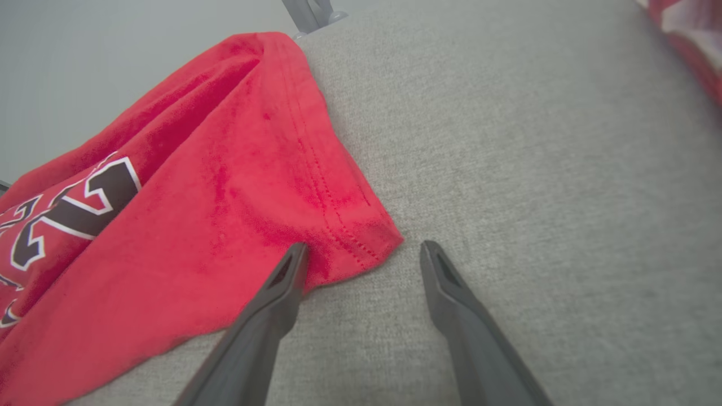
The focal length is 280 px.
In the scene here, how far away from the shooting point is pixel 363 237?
0.108 meters

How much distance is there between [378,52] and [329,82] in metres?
0.037

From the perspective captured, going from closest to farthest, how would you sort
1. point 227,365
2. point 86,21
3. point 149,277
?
point 227,365
point 149,277
point 86,21

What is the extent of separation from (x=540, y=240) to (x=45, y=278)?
0.796 ft

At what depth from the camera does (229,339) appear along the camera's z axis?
0.066m

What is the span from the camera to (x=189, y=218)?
14.1cm

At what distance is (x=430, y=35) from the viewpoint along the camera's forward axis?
172 millimetres

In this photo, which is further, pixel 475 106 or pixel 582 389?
pixel 475 106

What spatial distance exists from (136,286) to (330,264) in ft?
0.336

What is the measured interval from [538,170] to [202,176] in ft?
0.515

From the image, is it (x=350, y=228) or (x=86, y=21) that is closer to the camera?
(x=350, y=228)

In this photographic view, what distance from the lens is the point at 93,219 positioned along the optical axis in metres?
0.152

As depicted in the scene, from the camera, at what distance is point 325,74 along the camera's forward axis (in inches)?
7.43

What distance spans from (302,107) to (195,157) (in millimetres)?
65

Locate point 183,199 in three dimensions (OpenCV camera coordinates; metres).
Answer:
(-0.091, -0.001, 0.144)

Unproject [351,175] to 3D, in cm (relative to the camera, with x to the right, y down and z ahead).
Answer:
(-0.4, -1.1, 12.1)

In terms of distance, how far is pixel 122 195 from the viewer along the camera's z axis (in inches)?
6.17

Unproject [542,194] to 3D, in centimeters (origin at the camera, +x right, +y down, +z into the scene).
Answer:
(6.7, -0.3, 10.1)

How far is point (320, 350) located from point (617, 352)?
9.1 centimetres

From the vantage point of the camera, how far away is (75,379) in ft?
0.418

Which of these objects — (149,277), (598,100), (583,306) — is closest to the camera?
(583,306)

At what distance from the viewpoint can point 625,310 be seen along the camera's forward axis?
0.253 feet

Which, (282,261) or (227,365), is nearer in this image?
(227,365)
